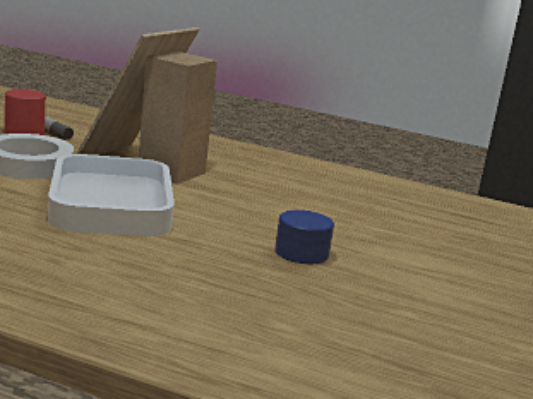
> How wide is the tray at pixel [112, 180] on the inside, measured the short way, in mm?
about 118 mm
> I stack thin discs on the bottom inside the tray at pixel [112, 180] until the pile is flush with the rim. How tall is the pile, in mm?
about 21 mm
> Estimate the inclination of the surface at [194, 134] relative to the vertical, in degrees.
about 0°
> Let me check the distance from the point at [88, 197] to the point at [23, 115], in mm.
about 252 mm
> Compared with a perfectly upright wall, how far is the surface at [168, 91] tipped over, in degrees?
about 0°
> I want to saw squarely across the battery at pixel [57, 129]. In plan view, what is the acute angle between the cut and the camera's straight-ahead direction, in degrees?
about 44°
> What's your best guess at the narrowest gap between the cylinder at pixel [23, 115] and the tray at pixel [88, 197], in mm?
about 152 mm
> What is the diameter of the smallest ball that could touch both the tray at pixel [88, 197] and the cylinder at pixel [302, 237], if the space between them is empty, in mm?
about 115 mm
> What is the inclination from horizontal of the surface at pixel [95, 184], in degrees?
about 0°
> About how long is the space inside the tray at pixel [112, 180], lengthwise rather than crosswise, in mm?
about 170 mm
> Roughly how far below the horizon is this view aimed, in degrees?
about 19°
